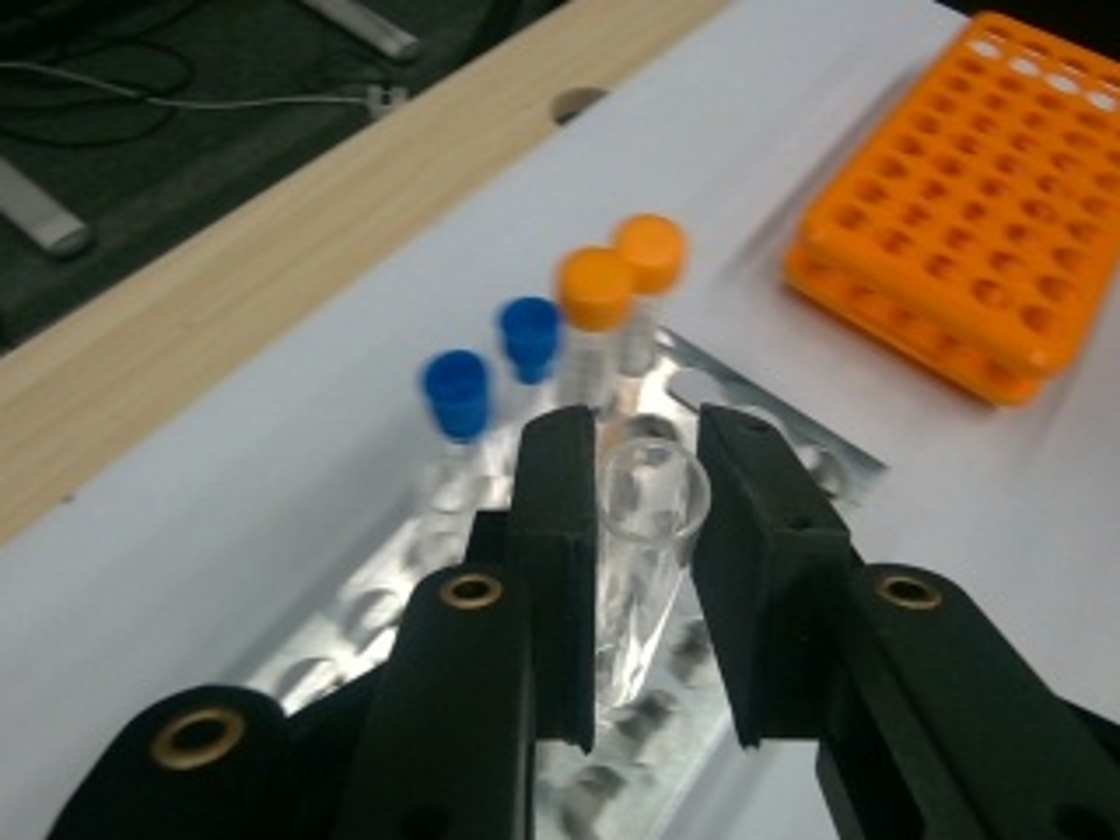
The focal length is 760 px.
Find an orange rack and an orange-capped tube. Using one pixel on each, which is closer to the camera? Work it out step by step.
Orange rack: pixel (967, 225), depth ≈ 33.6 cm
Orange-capped tube: pixel (596, 274), depth ≈ 19.3 cm
Comparison: 19.3 < 33.6
Answer: orange-capped tube
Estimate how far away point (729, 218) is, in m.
0.40
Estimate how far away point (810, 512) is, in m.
0.08
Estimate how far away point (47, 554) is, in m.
0.27
